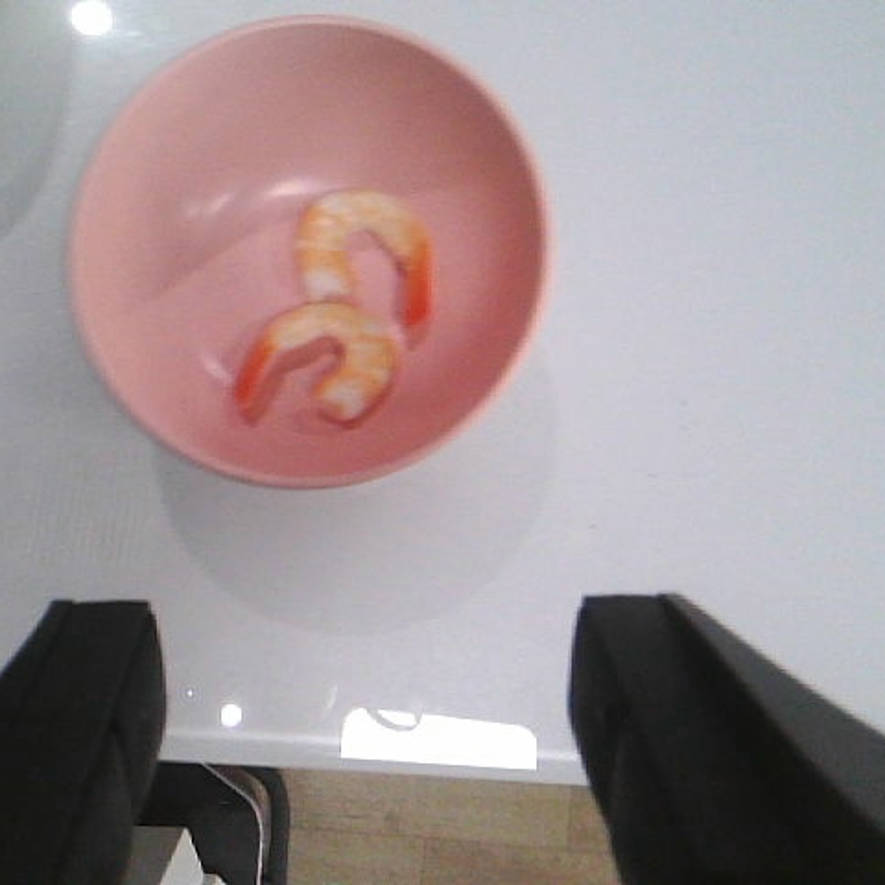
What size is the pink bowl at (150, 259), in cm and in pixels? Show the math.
Real size ≈ 14.1 cm
Edge pixels: (191, 457), (425, 48)
Apparent size = √((425 − 191)² + (457 − 48)²) = 471 px
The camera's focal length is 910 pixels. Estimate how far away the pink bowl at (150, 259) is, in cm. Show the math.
Distance from the camera = focal length × real size ÷ apparent size = 910 × 14.1 ÷ 471 = 27.2 cm
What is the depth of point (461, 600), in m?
0.304
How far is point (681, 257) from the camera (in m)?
0.327
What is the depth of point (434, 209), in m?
0.303
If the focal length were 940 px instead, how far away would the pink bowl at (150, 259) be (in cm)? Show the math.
Distance from the camera = focal length × real size ÷ apparent size = 940 × 14.1 ÷ 471 = 28.1 cm
